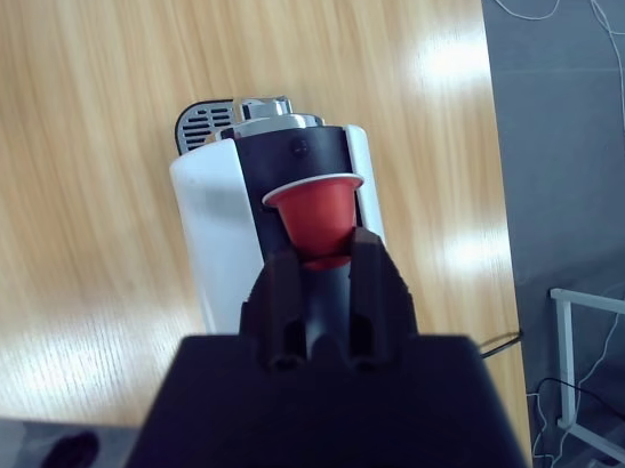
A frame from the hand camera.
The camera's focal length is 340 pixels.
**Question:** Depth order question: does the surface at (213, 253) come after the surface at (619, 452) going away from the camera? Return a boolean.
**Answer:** False

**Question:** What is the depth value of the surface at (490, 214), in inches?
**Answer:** 18.2 inches

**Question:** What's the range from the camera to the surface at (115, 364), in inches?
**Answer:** 12.4 inches

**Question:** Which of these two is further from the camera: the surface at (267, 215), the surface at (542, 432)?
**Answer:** The surface at (542, 432)

